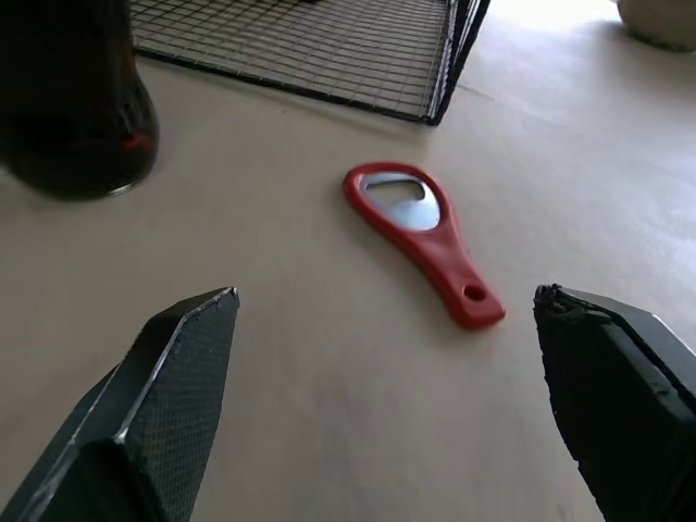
[INFO] farther of the spot at [358, 413] and the spot at [340, 235]: the spot at [340, 235]
[INFO] the spot at [430, 162] depth (from camera): 0.20 meters
[INFO] estimated depth of the spot at [343, 350]: 0.12 meters
